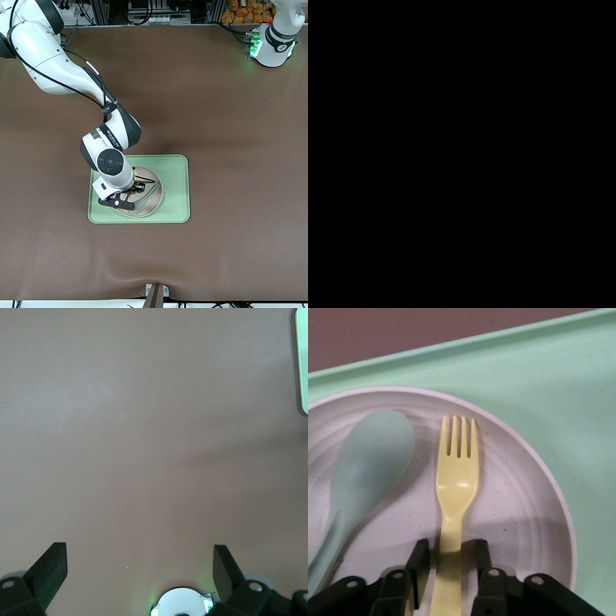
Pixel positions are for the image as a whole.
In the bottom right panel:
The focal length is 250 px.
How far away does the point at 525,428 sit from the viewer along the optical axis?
0.152 meters

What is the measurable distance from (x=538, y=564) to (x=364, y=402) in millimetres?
144

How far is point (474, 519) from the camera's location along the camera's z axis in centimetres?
15.8

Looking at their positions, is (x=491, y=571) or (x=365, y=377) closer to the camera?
(x=491, y=571)

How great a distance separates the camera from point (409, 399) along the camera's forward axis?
0.135 m

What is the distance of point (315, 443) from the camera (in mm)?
151

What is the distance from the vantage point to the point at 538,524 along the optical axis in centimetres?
15.2

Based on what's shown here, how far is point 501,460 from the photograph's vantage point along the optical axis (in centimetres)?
14.8

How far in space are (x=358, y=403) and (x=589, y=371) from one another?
0.135 metres

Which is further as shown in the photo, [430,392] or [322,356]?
[322,356]

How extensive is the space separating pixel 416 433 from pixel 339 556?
95 mm

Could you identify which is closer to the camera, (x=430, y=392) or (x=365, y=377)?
(x=430, y=392)

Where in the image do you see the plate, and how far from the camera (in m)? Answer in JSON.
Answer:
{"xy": [525, 494], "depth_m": 0.151}

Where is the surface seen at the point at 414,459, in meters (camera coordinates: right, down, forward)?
(-0.029, -0.001, 0.154)

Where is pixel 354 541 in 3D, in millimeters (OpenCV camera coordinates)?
(-70, 52, 162)

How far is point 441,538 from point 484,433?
67mm

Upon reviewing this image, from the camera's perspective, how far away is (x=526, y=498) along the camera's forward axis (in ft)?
0.499

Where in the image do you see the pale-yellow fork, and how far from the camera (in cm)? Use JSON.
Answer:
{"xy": [456, 481], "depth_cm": 14.5}

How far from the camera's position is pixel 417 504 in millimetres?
158

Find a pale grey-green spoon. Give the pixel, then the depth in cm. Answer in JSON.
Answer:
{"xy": [371, 469], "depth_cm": 13.3}
